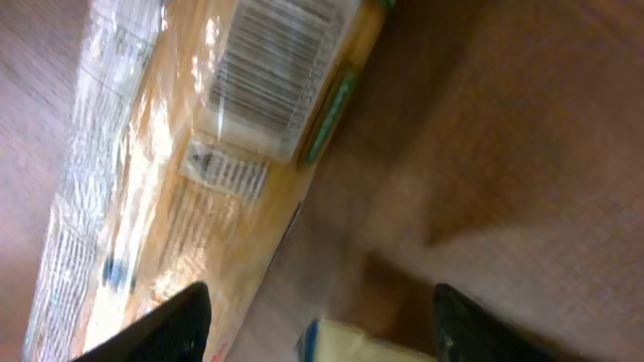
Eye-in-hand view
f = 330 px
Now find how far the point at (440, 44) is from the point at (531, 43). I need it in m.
0.024 m
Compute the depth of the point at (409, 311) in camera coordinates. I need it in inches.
4.5 in
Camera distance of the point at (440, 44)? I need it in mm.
94 mm
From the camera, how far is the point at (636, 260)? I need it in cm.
9.3 cm
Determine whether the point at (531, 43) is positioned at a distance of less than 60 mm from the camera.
No
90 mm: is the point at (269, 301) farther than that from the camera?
Yes
